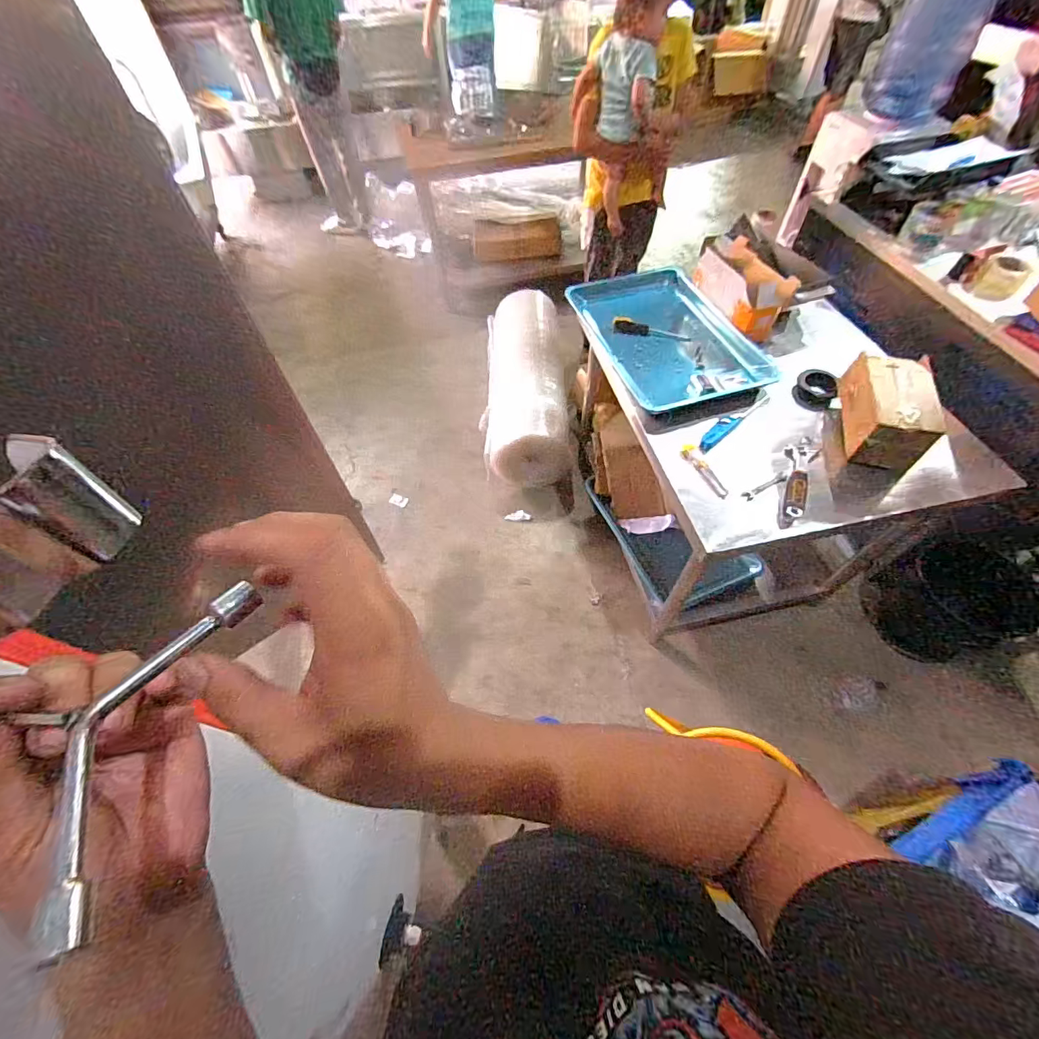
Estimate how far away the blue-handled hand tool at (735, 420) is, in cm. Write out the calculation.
Opposite edges: (698, 448), (766, 392)
Physical span across the view ≈ 21.4 cm
Span in the image = √((766 - 698)² + (448 - 392)²) = 88 px
Focal length ≈ 450 px
Depth = focal length × physical span / span in the image = 450 × 21.4 / 88 = 109.4 cm
